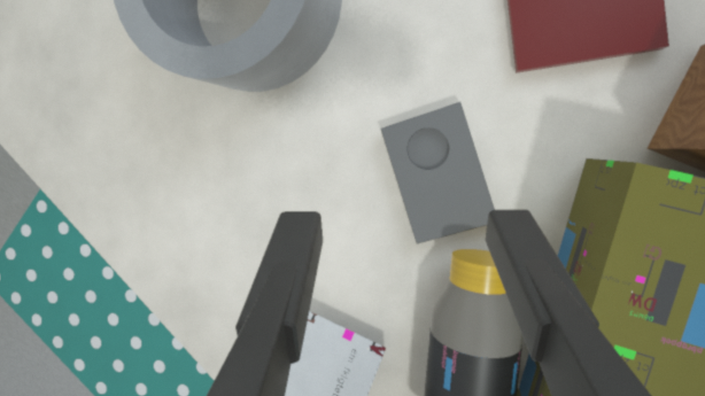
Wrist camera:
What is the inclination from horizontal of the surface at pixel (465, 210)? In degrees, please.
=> 0
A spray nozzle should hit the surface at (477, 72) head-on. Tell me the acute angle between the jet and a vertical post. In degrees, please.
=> 0
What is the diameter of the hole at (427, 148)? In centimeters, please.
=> 2.2
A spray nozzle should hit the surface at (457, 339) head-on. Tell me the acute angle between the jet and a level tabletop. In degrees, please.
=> 65
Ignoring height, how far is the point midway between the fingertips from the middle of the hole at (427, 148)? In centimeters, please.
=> 2.0
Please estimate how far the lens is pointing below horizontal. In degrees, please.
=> 74
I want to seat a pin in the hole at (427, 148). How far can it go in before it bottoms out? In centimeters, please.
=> 0.3
